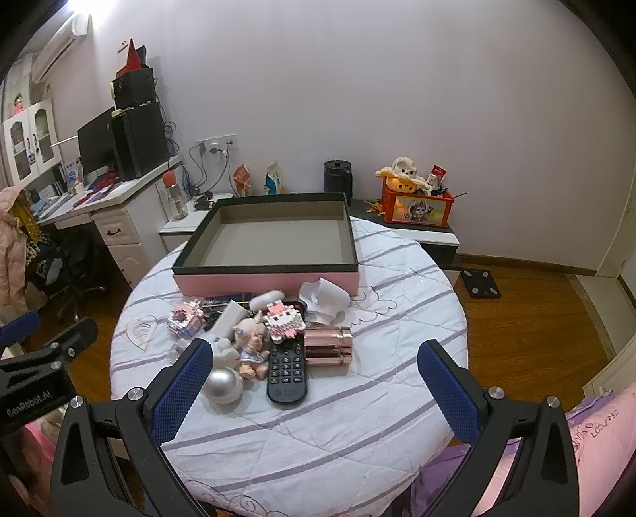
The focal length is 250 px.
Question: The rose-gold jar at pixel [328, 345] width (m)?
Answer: 0.051

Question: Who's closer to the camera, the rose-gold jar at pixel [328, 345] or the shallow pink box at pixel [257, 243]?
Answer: rose-gold jar

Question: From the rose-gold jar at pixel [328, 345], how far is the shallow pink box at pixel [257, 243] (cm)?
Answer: 27.6

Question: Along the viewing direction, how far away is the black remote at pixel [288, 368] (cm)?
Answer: 26.3

